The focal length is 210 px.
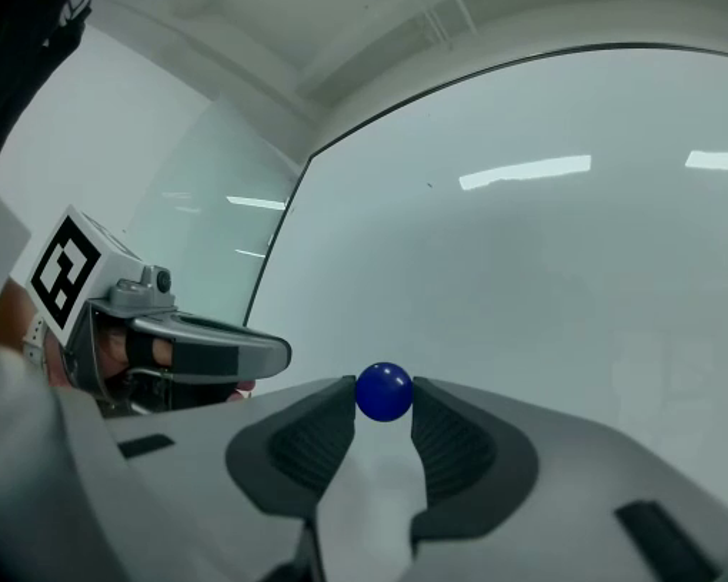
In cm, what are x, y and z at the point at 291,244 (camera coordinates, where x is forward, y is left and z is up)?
(44.7, 15.6, 9.8)

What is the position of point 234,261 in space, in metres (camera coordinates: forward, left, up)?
(1.214, 0.788, 0.166)

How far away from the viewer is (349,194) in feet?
1.172

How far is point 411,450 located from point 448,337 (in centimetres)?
10.6

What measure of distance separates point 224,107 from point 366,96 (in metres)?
1.177

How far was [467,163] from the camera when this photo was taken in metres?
0.211

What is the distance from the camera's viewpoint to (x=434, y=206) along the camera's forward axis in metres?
0.227

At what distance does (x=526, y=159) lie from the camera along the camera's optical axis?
163 millimetres

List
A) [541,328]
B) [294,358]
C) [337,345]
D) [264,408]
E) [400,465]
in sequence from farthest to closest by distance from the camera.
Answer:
[294,358] > [337,345] > [400,465] > [541,328] > [264,408]

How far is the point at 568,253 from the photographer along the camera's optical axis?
0.125 m

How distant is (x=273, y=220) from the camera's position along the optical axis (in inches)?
54.84

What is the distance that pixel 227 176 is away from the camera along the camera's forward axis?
1.120 meters

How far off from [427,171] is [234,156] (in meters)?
1.457

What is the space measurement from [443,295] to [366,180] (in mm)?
252

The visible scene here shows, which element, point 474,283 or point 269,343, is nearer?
point 269,343

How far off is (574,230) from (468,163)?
143mm

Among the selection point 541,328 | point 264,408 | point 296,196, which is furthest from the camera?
point 296,196

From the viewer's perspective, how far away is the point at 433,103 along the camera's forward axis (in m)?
0.287

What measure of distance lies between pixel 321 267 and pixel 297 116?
2.447 m

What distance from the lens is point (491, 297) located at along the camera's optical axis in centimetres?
16.1

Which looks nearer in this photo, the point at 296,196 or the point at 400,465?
the point at 400,465

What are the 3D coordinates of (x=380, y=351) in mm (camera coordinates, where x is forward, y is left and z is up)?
(220, -16, -63)

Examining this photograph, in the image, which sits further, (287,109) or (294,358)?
(287,109)
